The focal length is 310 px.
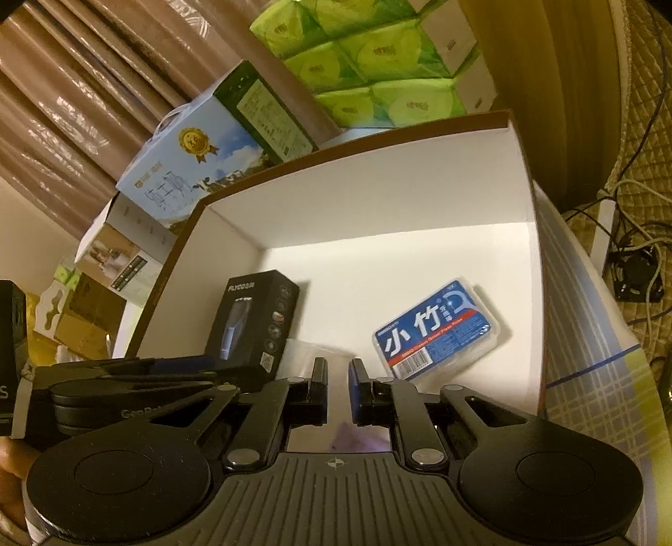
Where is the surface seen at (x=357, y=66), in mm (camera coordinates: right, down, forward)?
(28, -285, 325)

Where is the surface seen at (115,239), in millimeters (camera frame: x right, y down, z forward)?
(-380, -89, 443)

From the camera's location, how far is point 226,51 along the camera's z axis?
0.873m

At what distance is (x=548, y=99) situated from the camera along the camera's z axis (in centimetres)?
41.8

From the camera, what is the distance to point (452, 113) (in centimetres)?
30.6

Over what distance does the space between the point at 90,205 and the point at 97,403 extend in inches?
73.18

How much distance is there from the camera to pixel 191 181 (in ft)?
1.341

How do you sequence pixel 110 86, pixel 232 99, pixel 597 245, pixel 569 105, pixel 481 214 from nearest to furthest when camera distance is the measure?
pixel 481 214 → pixel 232 99 → pixel 597 245 → pixel 569 105 → pixel 110 86

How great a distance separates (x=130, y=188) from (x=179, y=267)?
0.773ft

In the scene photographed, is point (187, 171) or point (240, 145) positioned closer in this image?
point (240, 145)

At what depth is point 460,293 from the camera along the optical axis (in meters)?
0.213

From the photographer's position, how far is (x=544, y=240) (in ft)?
0.737

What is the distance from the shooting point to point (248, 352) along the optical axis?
278mm

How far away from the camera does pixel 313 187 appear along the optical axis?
28.2 cm

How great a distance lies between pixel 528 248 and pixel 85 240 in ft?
2.256

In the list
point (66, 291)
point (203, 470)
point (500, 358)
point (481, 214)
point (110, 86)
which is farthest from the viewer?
point (66, 291)

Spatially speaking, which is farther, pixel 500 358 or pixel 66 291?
pixel 66 291

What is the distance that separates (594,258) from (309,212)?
0.464 metres

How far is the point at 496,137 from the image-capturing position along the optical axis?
174 mm

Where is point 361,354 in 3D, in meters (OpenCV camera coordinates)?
(0.023, 0.055, 0.268)

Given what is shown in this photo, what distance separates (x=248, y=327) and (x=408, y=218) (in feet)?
0.603

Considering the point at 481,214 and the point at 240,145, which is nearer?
the point at 481,214

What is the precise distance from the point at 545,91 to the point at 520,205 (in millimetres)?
433
